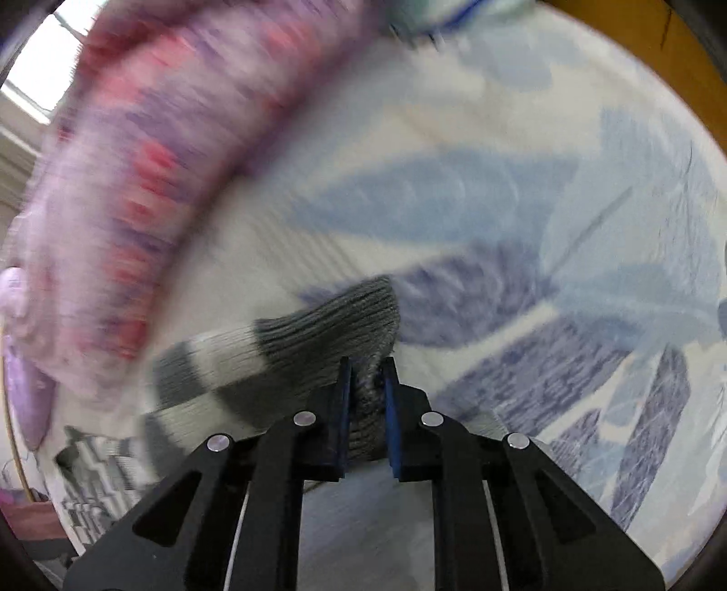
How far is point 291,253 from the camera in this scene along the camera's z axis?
184 mm

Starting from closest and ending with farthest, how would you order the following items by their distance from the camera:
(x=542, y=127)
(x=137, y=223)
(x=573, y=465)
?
(x=573, y=465), (x=542, y=127), (x=137, y=223)

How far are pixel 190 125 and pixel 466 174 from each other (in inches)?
8.91

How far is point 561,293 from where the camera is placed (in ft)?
0.429

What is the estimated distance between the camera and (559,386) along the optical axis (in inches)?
4.69

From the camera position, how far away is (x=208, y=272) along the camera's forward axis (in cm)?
20.4

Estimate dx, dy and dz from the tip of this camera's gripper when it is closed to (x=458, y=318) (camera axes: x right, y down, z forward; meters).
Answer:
(0.049, -0.025, 0.014)

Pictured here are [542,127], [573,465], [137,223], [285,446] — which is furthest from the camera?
[137,223]

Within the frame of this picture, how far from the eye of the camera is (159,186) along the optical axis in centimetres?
18.8

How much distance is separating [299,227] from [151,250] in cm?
17.8

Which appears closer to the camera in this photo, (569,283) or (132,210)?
(569,283)

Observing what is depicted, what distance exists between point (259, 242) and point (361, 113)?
0.134m

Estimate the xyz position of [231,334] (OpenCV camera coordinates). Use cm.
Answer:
(-7.6, 2.2, 14.5)

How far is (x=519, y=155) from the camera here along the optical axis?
0.154 m

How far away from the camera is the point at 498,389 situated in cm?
13.0

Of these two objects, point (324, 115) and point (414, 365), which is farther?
point (324, 115)

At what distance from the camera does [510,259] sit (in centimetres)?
14.3

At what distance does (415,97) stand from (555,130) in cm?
11.8

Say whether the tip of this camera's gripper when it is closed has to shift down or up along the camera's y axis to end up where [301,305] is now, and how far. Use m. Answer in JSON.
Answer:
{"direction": "up", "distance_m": 0.031}

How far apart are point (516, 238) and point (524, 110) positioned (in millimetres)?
124

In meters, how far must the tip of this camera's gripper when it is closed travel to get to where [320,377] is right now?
0.029

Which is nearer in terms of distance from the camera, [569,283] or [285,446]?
[285,446]

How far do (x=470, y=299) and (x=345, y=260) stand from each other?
7.8 cm

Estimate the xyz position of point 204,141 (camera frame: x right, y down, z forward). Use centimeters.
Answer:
(-14.7, -14.2, 19.5)

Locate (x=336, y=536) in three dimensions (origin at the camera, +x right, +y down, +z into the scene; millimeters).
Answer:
(-19, 154, 130)

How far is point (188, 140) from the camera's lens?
0.593 feet

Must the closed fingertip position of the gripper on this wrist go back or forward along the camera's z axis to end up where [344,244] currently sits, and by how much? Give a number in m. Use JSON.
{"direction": "forward", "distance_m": 0.043}
